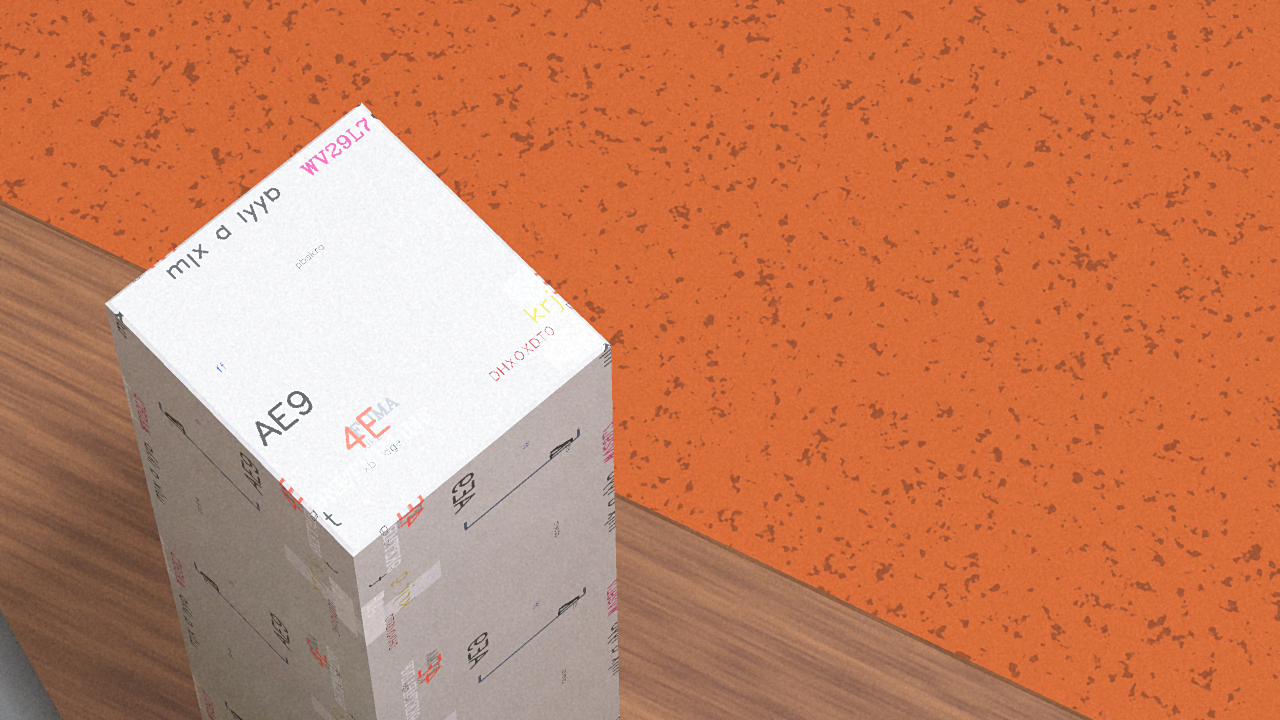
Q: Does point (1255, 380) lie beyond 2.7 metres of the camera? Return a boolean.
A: false
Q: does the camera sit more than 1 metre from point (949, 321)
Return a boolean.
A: true
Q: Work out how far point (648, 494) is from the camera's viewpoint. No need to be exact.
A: approx. 2.1 metres
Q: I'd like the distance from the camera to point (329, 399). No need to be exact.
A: approx. 0.9 metres
